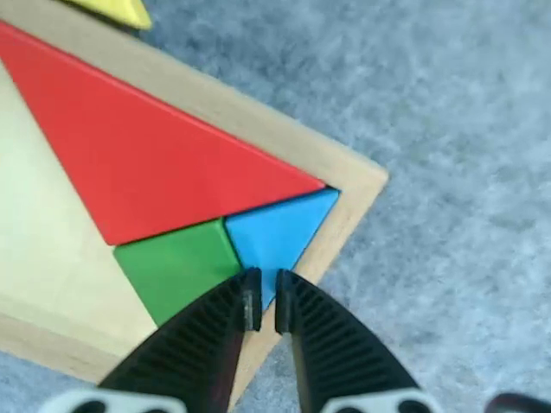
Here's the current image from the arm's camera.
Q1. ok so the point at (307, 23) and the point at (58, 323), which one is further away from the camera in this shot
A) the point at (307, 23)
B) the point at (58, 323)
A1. B)

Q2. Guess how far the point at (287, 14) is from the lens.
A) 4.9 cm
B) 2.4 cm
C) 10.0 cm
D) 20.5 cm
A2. C)

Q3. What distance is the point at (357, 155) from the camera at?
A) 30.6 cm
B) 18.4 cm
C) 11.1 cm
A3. C)

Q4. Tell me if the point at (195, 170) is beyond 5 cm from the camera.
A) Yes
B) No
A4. A)

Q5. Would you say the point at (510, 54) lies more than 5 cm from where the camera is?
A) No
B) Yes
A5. B)

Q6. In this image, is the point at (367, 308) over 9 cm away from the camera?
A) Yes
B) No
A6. A)

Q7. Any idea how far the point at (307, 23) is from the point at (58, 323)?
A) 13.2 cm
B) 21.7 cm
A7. A)

